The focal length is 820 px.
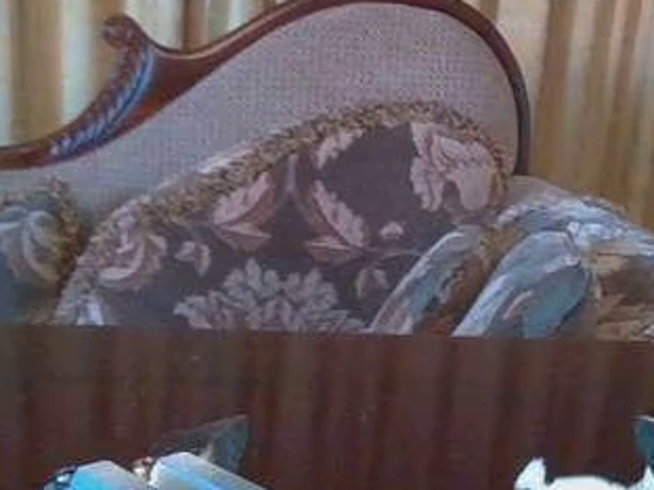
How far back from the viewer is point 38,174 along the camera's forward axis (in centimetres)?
155.1

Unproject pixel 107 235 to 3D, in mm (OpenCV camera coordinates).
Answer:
(-353, -16, 1371)

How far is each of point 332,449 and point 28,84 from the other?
1.92m

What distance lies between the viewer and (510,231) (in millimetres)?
1244

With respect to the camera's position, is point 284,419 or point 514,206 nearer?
point 284,419

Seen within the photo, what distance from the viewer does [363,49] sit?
5.079 feet

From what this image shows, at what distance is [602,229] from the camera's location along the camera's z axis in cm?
119.6

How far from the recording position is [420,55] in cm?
155.3

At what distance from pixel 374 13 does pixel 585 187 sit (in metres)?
1.00

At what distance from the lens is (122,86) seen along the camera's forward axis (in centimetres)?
159.0

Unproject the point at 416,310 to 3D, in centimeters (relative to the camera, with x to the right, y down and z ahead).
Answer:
(11.7, 8.5, 106.1)

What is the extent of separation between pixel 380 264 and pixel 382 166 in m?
0.16

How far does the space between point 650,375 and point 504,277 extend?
0.55 m

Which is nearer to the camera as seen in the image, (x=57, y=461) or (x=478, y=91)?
(x=57, y=461)

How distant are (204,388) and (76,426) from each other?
0.07m

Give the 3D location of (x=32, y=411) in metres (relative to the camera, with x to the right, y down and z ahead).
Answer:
(-0.127, 0.072, 0.367)

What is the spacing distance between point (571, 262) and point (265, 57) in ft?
2.84

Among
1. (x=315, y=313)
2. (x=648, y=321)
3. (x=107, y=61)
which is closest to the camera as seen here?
(x=648, y=321)

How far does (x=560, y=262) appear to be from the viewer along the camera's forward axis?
90.6cm

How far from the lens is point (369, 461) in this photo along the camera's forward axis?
1.125ft

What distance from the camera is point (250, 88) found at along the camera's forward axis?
1.56 meters

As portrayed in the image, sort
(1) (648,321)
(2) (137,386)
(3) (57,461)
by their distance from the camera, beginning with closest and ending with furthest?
1. (3) (57,461)
2. (2) (137,386)
3. (1) (648,321)
